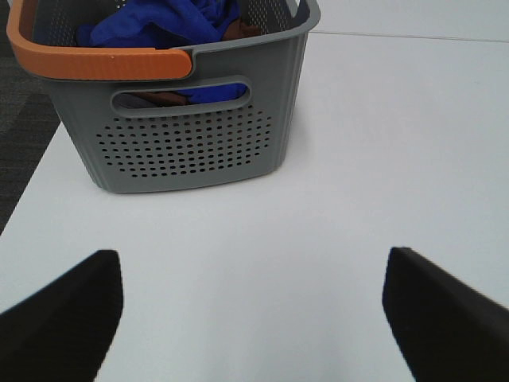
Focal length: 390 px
Prompt: In comparison with the orange handle @ (95, 62), is the grey perforated basket @ (191, 144) positioned left or right in the photo?
Response: right

Prompt: Which vertical direction in the image is the orange handle @ (95, 62) from the grey perforated basket @ (191, 144)? Answer up or down.
Response: up

Prompt: If the gripper travels 0.4 m the way it's pointing, do its fingertips pass the point level with the orange handle @ (95, 62)? (Y/N)
Response: Y

